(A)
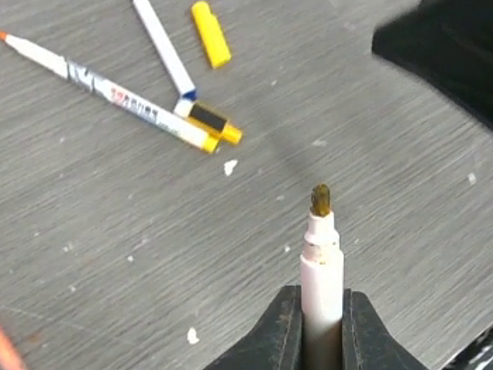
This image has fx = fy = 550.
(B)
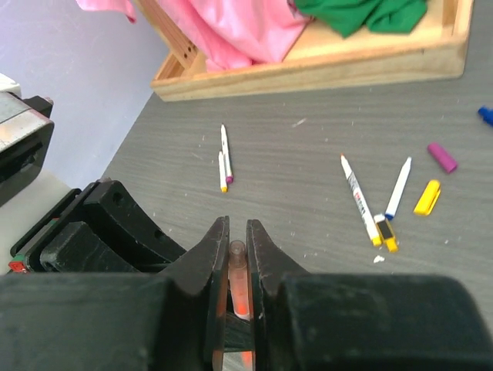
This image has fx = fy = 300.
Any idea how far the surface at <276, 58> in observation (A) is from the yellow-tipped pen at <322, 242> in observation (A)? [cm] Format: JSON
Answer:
{"answer_cm": 28.7}
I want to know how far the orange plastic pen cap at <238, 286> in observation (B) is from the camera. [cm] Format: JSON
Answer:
{"answer_cm": 14.8}
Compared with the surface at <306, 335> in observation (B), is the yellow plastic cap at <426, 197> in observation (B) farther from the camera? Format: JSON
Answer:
{"answer": true}
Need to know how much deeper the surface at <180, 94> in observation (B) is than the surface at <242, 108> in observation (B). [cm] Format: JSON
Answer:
{"answer_cm": 8.9}
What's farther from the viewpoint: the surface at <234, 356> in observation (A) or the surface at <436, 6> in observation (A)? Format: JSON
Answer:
{"answer": "surface at <436, 6> in observation (A)"}
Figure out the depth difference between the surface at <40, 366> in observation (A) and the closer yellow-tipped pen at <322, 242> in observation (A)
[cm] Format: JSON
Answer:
{"answer_cm": 18.7}
